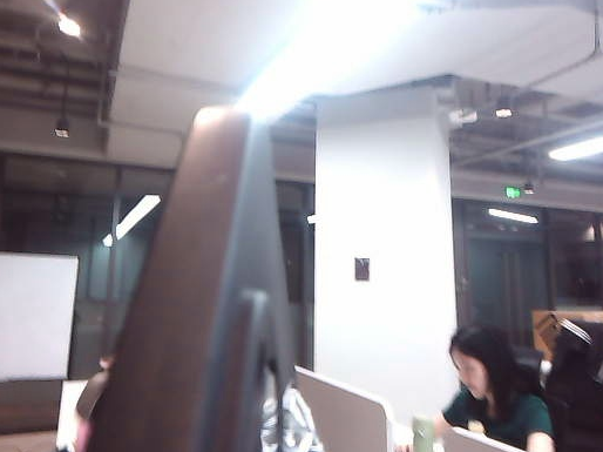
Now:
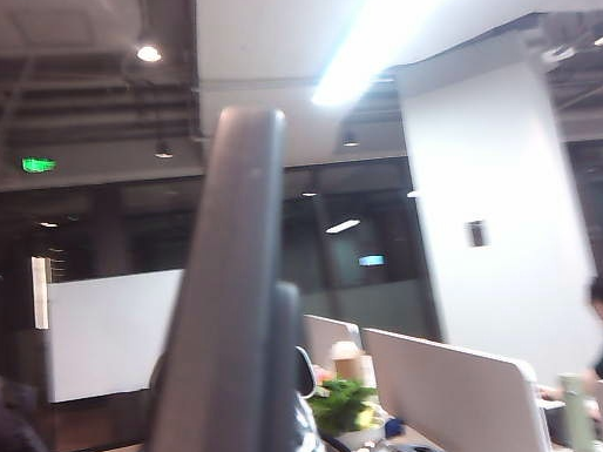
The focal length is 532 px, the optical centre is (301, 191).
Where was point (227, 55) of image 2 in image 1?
[152, 46]
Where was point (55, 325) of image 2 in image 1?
out of view
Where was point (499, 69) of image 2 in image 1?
[410, 119]
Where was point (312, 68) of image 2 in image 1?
[238, 79]
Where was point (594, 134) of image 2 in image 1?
[481, 194]
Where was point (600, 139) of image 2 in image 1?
[485, 200]
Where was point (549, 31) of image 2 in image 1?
[459, 93]
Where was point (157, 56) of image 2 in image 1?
[77, 30]
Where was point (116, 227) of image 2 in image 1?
out of view
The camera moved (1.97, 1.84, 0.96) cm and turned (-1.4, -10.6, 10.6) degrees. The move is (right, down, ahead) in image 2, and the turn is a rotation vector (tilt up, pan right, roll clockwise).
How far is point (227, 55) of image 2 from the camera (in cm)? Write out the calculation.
Same point in image 1: (152, 46)
Lens distortion: small
With the camera's turn undone = (152, 46) rotated by (1.4, 10.6, -10.6) degrees = (229, 58)
Parallax in y = 58 − 55 = 3 px, too small to triangulate
Estimated depth ≈ 367.2 cm
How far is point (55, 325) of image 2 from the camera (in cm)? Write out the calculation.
Same point in image 1: out of view, so can't triangulate
Estimated depth ≈ 397.4 cm
